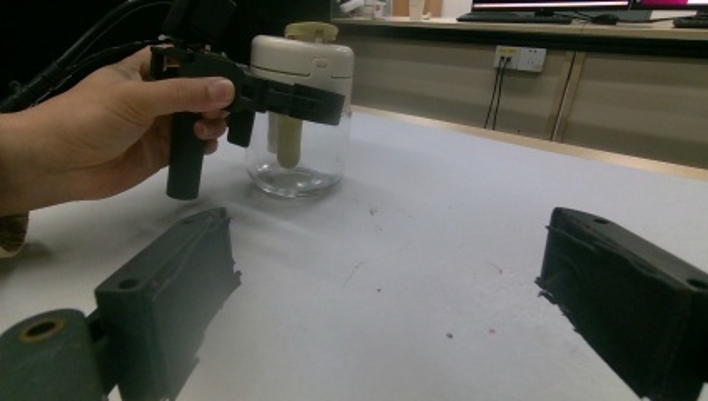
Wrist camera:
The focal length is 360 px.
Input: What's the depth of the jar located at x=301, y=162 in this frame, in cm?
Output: About 27.4 cm.
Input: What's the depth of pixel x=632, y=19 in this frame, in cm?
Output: About 121.8 cm.
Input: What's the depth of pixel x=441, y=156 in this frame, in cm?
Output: About 38.4 cm.
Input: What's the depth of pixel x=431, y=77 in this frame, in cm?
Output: About 153.6 cm.
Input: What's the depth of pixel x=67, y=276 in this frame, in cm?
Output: About 21.6 cm.
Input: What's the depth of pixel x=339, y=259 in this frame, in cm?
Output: About 23.2 cm.
